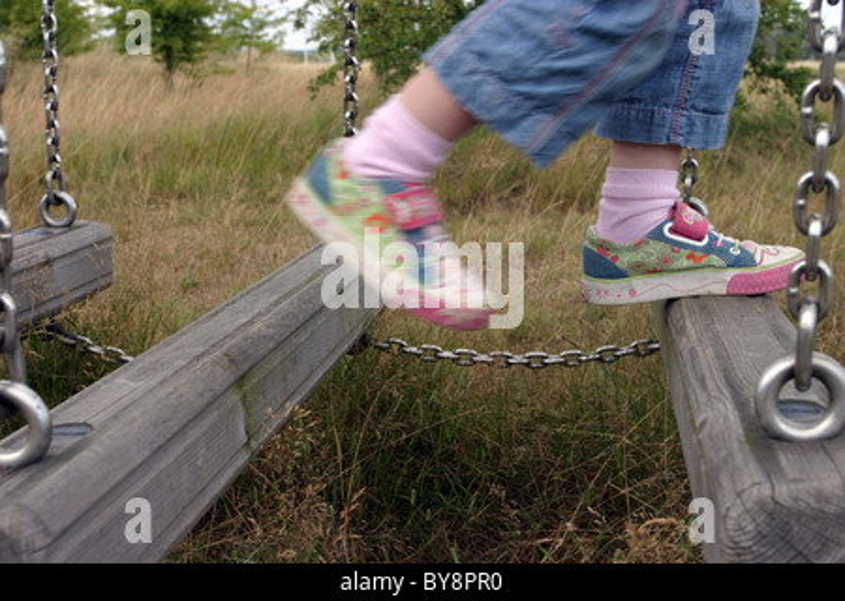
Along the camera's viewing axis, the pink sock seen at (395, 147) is 3 feet out.
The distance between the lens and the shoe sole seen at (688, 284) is 4 feet.
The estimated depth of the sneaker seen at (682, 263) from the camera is 4 feet.
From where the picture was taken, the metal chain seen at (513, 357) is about 5 feet away.
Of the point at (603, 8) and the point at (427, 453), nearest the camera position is the point at (603, 8).
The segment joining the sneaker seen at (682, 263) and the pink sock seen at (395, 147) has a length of 1 foot.
